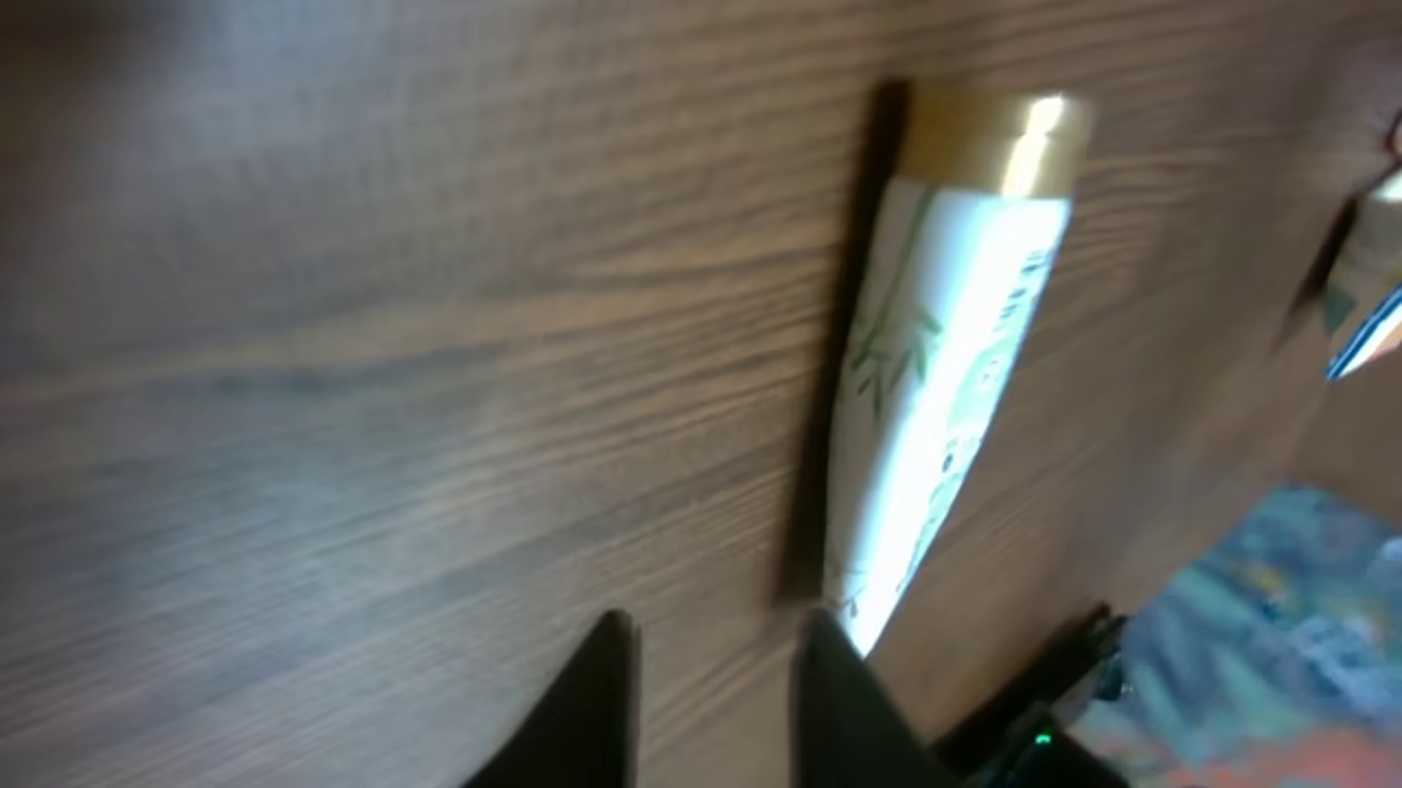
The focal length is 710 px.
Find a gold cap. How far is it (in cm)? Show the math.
Location: (995, 143)
Opposite edges: (905, 135), (1084, 148)
Size in pixels = √((1084 − 905)² + (148 − 135)²) = 179 px
Actual size ≈ 4.8 cm
Distance from the camera = focal length × actual size ÷ size in pixels = 710 × 4.8 ÷ 179 = 19.0 cm
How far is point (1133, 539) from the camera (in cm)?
53.0
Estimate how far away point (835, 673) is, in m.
0.075
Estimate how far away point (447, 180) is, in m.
0.141
